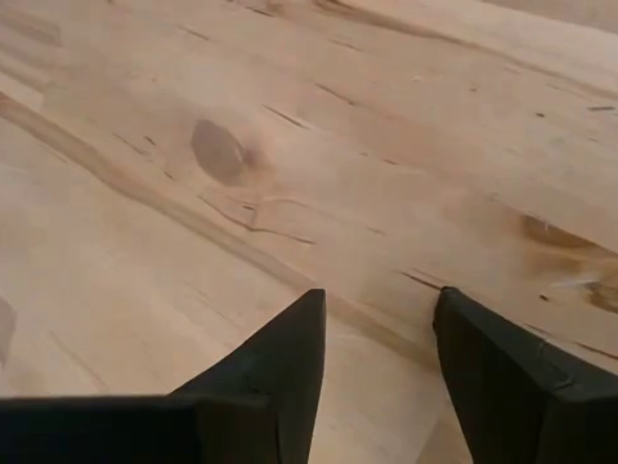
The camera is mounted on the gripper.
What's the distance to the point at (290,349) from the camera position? 7.1 centimeters.
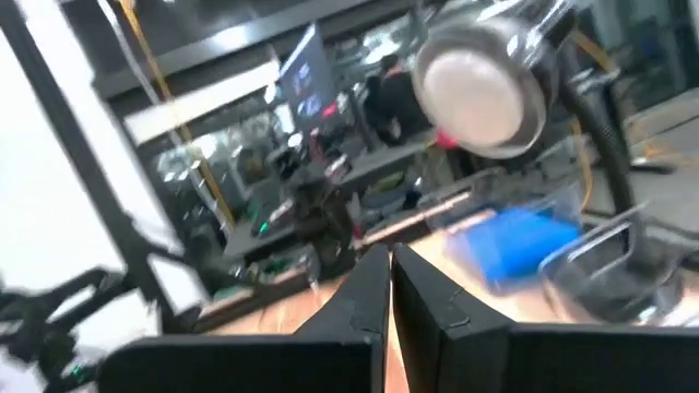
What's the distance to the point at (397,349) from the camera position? 44.9 centimeters.
